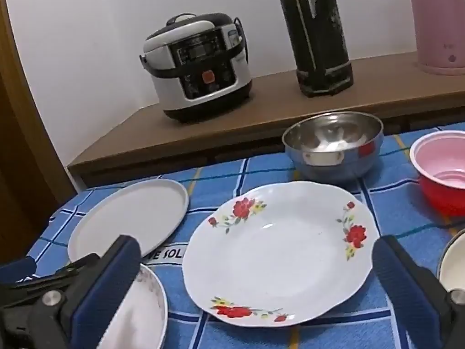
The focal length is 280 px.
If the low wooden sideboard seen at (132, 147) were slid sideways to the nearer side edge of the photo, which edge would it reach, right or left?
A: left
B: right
A: left
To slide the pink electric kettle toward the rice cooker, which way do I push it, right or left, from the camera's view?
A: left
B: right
A: left
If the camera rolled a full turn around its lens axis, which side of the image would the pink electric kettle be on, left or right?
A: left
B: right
B: right
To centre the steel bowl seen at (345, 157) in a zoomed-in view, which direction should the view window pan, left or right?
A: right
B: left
A: right
